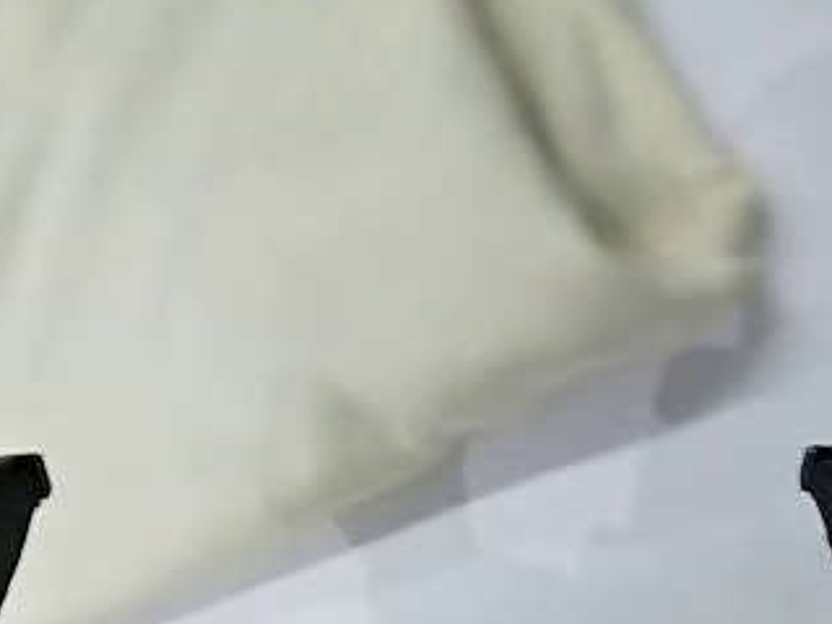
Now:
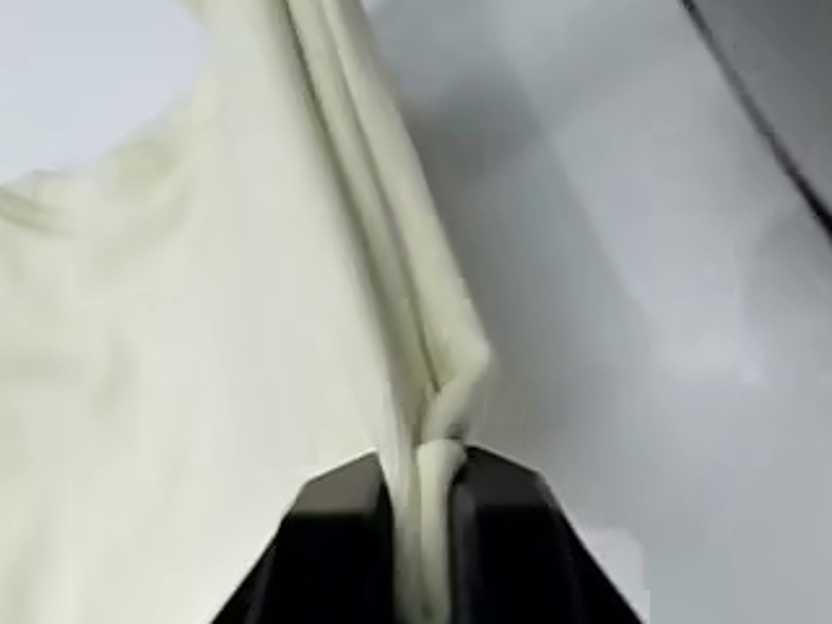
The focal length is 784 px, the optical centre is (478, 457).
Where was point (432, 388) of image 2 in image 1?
moved
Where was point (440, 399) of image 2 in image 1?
moved
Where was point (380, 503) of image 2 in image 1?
on the gripper
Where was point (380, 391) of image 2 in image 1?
moved
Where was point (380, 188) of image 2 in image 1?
moved
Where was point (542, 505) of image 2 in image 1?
on the gripper
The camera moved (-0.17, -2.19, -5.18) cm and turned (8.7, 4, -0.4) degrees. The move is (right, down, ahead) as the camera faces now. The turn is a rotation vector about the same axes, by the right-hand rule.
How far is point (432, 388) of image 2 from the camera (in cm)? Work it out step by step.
Match in image 1: it moved, so can't triangulate
Depth ≈ 9.1 cm
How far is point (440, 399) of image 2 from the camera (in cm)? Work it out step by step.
Match in image 1: it moved, so can't triangulate
Depth ≈ 9.0 cm
